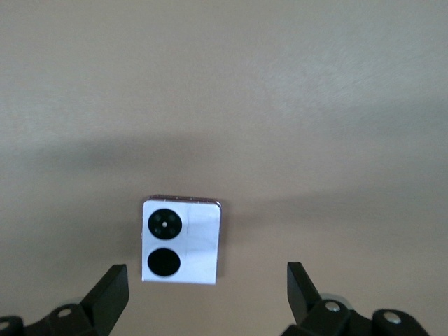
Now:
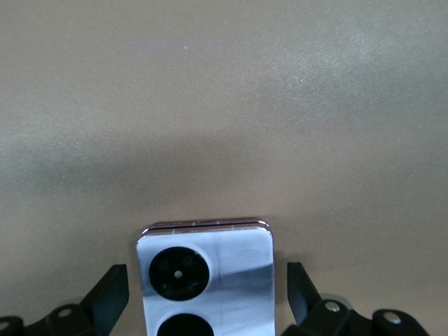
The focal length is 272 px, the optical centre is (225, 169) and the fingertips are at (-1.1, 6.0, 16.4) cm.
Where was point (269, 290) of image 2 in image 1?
[215, 240]
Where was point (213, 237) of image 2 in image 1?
[187, 206]
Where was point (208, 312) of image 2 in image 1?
[179, 249]
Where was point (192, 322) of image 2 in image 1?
[168, 254]
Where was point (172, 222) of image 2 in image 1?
[165, 195]
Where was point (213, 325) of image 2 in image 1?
[181, 257]
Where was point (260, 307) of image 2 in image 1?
[209, 250]
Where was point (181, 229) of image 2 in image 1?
[169, 199]
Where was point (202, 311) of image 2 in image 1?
[175, 248]
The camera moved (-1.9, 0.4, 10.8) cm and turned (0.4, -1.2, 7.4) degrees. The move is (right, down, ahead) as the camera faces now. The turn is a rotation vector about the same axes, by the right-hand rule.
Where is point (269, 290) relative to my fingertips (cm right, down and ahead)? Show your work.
Same point in image 1: (215, 240)
Lens distortion: small
With the camera's turn undone = (215, 240) rotated by (-0.4, 1.2, -7.4) degrees = (230, 242)
Shift in y = 242 - 290 = -48 px
Pixels from centre = 242 - 169 = 73 px
Depth = (focal length · move down - pixels from centre · move ahead) / shift = (272 · 0.4 - 73 · 10.8) / (-48) = (108.8 - 788.4) / (-48) = -679.6 / (-48) = 14.2 cm
Right of the camera = (x - centre x) · depth / focal length = (269 - 225) · 14.2 / 272 = 2.3 cm
Down from the camera = (y - centre y) · depth / focal length = (290 - 169) · 14.2 / 272 = 6.3 cm
From the fingertips = (right, down, depth) - fingertips = (2.3, 6.3, 14.2) - (-1.1, 6.0, 16.4) = (3.4, 0.3, -2.2) cm
Between the fingers? maybe
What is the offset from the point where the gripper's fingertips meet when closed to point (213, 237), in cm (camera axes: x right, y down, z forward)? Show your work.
Same point in image 1: (187, 206)
Lens distortion: small
With the camera's turn undone = (187, 206) rotated by (-0.4, 1.2, -7.4) degrees = (198, 212)
Shift in y = 212 - 237 = -25 px
Pixels from centre = 212 - 169 = 43 px
Depth = (focal length · move down - pixels from centre · move ahead) / shift = (272 · 0.4 - 43 · 10.8) / (-25) = (108.8 - 464.4) / (-25) = -355.6 / (-25) = 14.2 cm
Right of the camera = (x - centre x) · depth / focal length = (213 - 225) · 14.2 / 272 = -0.6 cm
Down from the camera = (y - centre y) · depth / focal length = (237 - 169) · 14.2 / 272 = 3.5 cm
From the fingertips = (right, down, depth) - fingertips = (-0.6, 3.5, 14.2) - (-1.1, 6.0, 16.4) = (0.5, -2.5, -2.2) cm
Between the fingers? no
